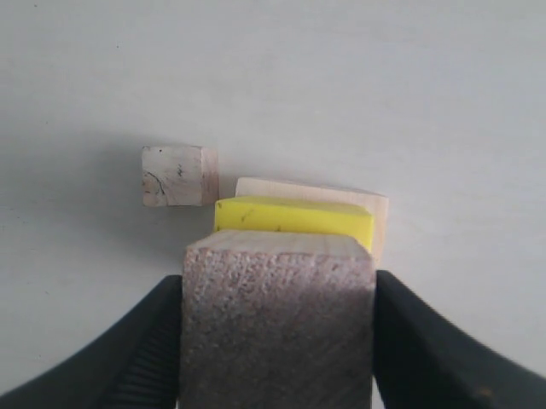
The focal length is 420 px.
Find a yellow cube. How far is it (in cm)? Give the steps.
Location: (243, 212)
Opposite edges: (215, 208), (373, 229)
Size in pixels = sqrt((373 - 215)^2 + (229 - 208)^2) = 159 px
True size: about 6.1 cm
Depth = focal length * true size / size in pixels = 420 * 6.1 / 159 = 16.1 cm
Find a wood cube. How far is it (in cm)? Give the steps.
Location: (277, 304)
Opposite edges: (183, 319), (371, 322)
Size in pixels = sqrt((371 - 183)^2 + (322 - 319)^2) = 188 px
True size: about 4.6 cm
Depth = focal length * true size / size in pixels = 420 * 4.6 / 188 = 10.3 cm
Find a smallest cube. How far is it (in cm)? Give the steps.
Location: (179, 174)
Opposite edges: (143, 176), (218, 174)
Size in pixels = sqrt((218 - 143)^2 + (176 - 174)^2) = 75 px
True size: about 5.2 cm
Depth = focal length * true size / size in pixels = 420 * 5.2 / 75 = 29.1 cm
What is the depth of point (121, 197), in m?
0.32
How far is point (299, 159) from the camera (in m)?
0.30
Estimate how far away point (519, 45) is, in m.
0.28
